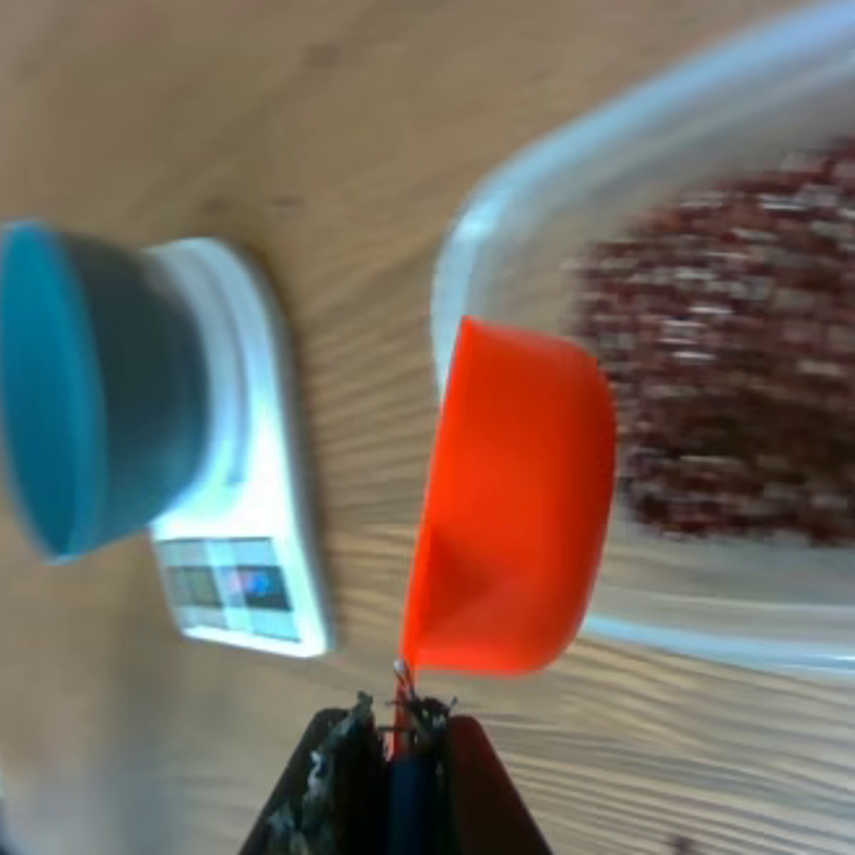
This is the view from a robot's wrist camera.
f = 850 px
Q1. Suppose a toy car drives from the white scale at (230, 533) straight to the photo's right side. Does it have to cross the middle of the photo?
A) no B) yes
A1. B

Q2. In a horizontally flipped, selfie-style version of this photo, is the white scale at (230, 533) on the left or right?
A) right B) left
A2. A

